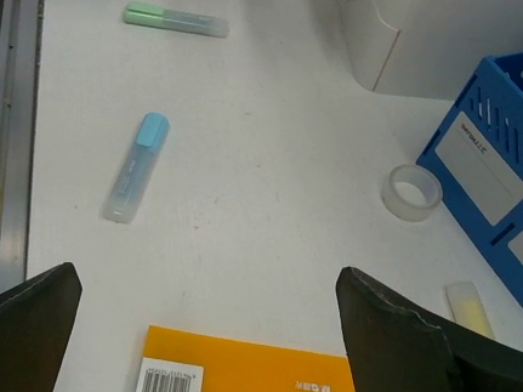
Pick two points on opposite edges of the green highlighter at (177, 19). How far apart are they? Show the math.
Actual span ≈ 11.7 cm
Edge pixels: (124, 11), (227, 28)
Apparent span = √((227 - 124)² + (28 - 11)²) = 104 px
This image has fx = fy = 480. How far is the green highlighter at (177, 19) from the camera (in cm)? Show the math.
Distance from the camera = focal length × actual span / apparent span = 480 × 11.7 / 104 = 54.0 cm
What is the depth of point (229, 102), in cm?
48.3
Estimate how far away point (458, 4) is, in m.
0.43
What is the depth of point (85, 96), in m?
0.47
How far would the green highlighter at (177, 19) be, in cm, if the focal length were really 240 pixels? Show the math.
Distance from the camera = focal length × actual span / apparent span = 240 × 11.7 / 104 = 27.0 cm
